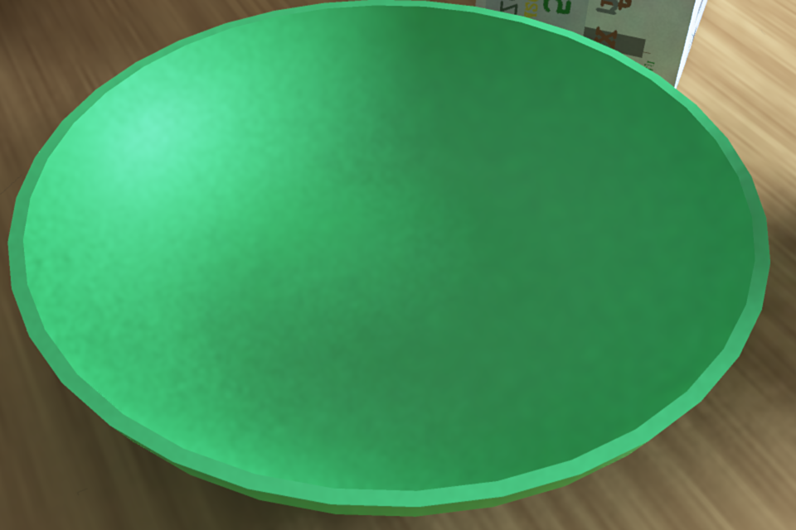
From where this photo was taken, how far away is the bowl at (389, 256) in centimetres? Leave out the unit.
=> 25.1
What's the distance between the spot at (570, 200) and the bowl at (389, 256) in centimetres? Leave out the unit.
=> 4.9
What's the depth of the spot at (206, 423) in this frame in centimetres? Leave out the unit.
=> 20.3
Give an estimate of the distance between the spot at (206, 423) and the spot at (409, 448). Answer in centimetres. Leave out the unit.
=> 4.2
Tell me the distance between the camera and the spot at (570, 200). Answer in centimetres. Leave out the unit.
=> 25.8
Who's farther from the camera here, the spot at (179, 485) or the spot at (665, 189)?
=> spot at (665, 189)
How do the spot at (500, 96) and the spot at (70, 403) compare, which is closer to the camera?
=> spot at (70, 403)
